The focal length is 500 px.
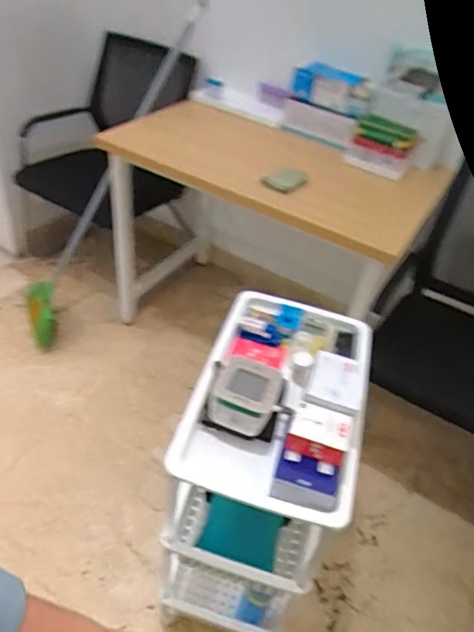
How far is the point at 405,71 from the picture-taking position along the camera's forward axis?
1342 millimetres

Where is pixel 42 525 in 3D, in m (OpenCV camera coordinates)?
(-0.502, 0.539, 1.274)

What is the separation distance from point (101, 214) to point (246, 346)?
0.848m

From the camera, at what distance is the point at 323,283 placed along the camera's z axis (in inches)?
85.36

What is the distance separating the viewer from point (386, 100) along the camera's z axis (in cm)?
133.2

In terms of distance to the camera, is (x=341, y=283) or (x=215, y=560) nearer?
(x=215, y=560)

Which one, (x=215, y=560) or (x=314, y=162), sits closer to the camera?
(x=215, y=560)

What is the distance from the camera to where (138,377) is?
1645 mm

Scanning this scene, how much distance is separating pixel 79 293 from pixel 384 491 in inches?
49.26

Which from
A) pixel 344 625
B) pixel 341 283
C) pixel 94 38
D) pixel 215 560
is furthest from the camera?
pixel 341 283

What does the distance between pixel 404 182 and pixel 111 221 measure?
91.6 cm

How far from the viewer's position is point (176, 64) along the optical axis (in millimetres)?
1455

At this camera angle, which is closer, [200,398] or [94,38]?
[200,398]

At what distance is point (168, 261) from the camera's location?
75.25 inches

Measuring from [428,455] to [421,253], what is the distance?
0.611m

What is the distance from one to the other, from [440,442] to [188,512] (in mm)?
909

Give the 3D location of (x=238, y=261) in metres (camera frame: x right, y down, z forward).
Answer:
(0.007, -0.227, 2.055)

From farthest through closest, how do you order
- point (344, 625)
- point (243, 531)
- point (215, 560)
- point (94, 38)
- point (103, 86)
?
point (103, 86)
point (94, 38)
point (344, 625)
point (243, 531)
point (215, 560)

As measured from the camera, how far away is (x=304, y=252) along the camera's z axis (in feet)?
6.767

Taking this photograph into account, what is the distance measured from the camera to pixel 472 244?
4.938ft

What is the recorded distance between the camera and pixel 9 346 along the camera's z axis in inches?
65.65

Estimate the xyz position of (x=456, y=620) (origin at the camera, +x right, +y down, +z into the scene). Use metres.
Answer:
(0.521, 0.723, 1.174)

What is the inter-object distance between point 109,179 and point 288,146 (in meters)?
0.536
